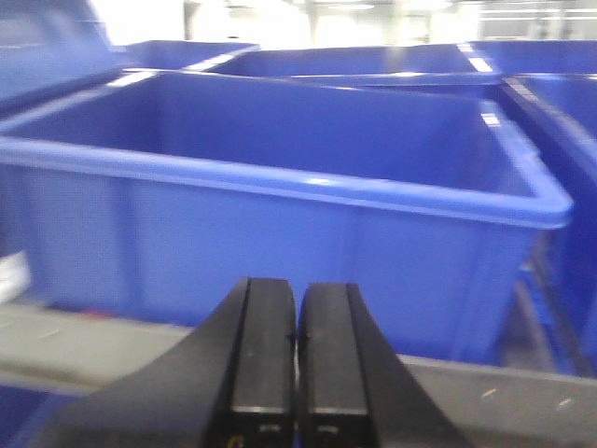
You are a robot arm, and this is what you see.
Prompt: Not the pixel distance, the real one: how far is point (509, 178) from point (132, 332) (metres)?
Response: About 0.348 m.

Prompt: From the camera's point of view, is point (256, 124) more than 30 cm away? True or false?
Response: true

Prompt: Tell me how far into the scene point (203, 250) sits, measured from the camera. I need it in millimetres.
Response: It's roughly 395 mm from the lens.

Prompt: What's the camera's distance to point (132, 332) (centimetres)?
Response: Roughly 38.5 cm from the viewpoint.

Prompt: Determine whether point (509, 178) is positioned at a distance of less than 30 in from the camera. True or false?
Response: true

